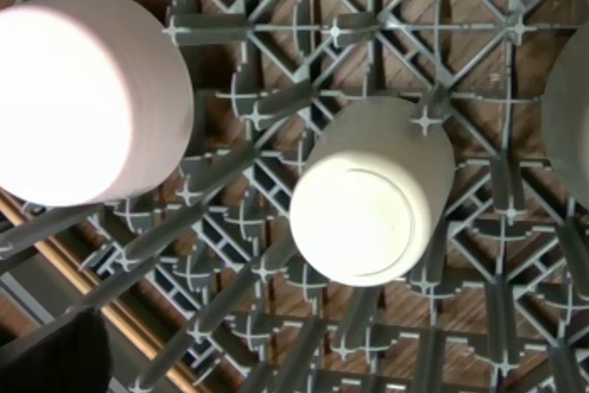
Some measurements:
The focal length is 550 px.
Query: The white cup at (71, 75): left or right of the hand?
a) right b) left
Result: b
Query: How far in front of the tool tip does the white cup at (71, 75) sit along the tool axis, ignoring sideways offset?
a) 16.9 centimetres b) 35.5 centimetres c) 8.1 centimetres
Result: a
